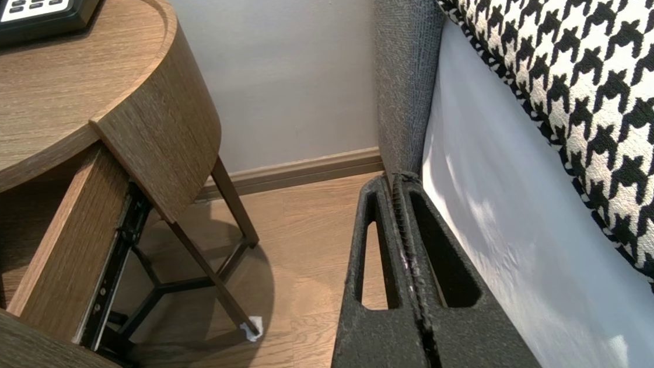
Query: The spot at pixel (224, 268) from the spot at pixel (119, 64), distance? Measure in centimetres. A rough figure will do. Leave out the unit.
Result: 63
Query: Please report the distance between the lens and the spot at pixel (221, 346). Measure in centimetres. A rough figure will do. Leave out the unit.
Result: 83
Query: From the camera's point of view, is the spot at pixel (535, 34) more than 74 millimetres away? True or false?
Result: true
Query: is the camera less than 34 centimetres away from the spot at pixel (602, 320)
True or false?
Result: true
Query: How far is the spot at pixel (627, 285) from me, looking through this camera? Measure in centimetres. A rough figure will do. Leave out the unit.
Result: 20
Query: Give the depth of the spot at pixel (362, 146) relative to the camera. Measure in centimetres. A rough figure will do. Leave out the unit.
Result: 102
